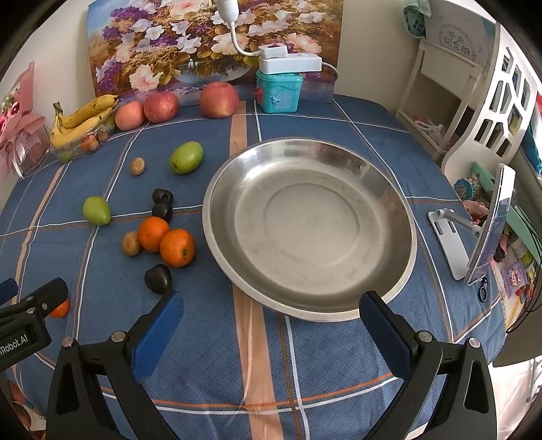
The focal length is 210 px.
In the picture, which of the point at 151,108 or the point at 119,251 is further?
the point at 151,108

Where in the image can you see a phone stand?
[474, 237]

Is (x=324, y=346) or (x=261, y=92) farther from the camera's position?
(x=261, y=92)

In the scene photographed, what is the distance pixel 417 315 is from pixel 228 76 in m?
0.51

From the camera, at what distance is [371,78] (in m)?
0.40

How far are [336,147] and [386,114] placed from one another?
0.34 metres

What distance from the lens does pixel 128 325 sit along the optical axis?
0.15 meters

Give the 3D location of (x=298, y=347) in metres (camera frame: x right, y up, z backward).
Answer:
(0.024, -0.096, -0.156)

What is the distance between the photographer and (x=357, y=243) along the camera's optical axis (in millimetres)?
214

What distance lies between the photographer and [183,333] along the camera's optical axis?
15.6cm

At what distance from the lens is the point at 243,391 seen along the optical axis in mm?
132

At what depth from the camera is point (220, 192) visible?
211 mm

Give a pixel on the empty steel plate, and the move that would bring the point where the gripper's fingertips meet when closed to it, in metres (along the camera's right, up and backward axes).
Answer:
[237,271], offset (-0.027, 0.006, -0.034)

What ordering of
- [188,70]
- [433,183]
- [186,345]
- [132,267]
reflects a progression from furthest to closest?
[188,70] → [433,183] → [132,267] → [186,345]

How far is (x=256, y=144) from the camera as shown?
0.24 meters

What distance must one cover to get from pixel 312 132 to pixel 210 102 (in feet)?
0.60

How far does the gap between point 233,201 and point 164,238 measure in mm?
86

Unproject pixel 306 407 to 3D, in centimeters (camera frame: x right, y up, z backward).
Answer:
(3.0, -14.5, -12.5)

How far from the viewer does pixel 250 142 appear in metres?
0.28
